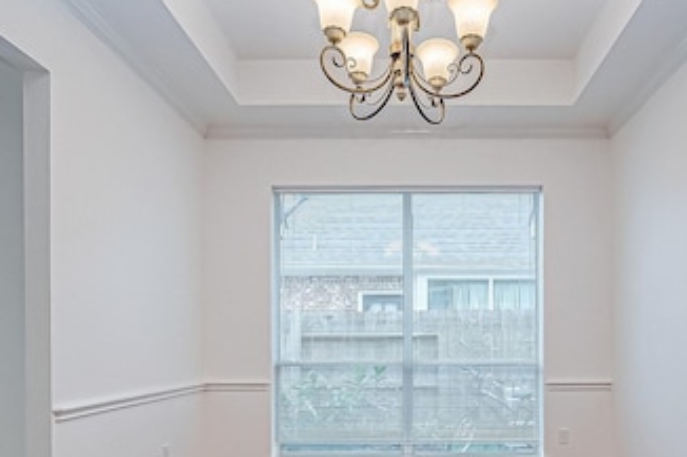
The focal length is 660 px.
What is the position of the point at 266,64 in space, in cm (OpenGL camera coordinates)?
(-47, 104, -446)

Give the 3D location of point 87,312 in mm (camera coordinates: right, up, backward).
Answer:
(-1162, -399, -3126)

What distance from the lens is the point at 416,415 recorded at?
4709 millimetres

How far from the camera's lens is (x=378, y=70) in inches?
173

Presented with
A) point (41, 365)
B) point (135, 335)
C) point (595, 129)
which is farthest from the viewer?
point (595, 129)

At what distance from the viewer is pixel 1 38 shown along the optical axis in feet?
8.73

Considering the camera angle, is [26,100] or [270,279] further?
[270,279]

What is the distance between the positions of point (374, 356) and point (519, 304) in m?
1.15

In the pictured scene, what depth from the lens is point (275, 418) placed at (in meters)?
4.76

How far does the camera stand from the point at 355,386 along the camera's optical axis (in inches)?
189

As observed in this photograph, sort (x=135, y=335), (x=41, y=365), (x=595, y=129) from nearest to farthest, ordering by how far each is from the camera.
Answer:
(x=41, y=365) → (x=135, y=335) → (x=595, y=129)

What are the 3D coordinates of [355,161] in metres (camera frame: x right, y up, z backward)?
(0.10, 0.47, -4.85)

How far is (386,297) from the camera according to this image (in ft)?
16.0

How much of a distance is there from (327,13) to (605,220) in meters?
2.99

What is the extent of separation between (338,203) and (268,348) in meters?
1.19

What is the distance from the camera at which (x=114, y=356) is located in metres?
3.36

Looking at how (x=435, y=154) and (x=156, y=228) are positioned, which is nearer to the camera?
(x=156, y=228)

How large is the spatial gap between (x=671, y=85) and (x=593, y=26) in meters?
0.57

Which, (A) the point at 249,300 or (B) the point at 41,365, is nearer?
(B) the point at 41,365

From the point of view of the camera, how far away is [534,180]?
4.72 m

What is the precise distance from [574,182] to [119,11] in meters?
3.11

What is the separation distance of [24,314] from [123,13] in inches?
56.3

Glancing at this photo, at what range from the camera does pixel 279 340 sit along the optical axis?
4888 mm
